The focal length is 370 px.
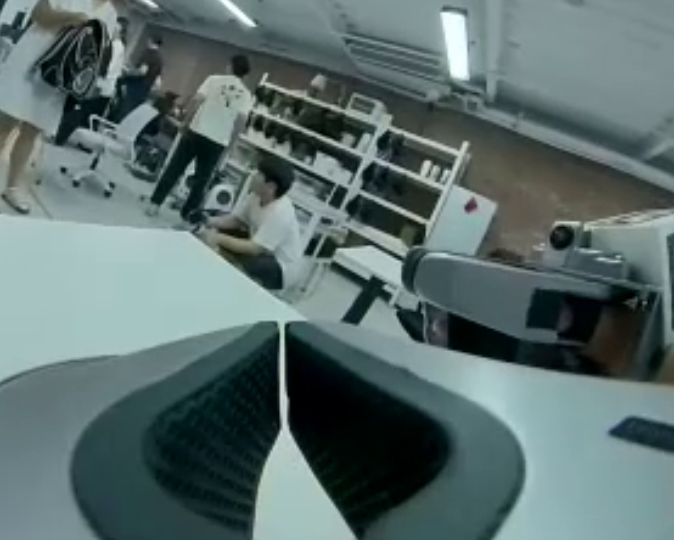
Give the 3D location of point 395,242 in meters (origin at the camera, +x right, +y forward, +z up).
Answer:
(0.660, 4.232, 0.300)

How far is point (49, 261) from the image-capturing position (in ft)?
1.414

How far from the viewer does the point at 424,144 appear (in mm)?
4126

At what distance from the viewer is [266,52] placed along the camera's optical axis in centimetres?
419.3

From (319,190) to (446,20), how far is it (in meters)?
2.528

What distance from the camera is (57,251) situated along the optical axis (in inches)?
18.13

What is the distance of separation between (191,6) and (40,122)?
361.4 centimetres

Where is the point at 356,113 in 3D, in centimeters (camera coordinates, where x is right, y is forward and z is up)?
(28.6, 428.6, 191.4)

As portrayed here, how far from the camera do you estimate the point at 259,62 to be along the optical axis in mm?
4329

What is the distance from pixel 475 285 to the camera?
0.169 m

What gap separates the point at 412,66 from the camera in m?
3.989

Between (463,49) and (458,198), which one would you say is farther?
(458,198)

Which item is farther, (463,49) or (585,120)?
(585,120)

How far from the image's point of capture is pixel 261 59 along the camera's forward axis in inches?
170.27

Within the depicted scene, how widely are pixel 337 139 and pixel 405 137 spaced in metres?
0.845

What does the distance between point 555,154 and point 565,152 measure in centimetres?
12.8

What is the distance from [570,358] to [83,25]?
7.019ft

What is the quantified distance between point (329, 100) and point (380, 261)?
323.8cm

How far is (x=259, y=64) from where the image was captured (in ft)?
14.215

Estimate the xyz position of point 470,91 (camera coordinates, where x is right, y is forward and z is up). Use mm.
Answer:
(1680, 3984, 2027)

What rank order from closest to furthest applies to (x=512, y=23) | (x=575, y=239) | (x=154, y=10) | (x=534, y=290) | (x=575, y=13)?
(x=534, y=290) < (x=575, y=239) < (x=575, y=13) < (x=512, y=23) < (x=154, y=10)

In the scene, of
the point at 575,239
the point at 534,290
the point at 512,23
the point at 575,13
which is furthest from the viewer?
the point at 512,23

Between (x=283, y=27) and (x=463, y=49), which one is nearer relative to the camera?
(x=463, y=49)
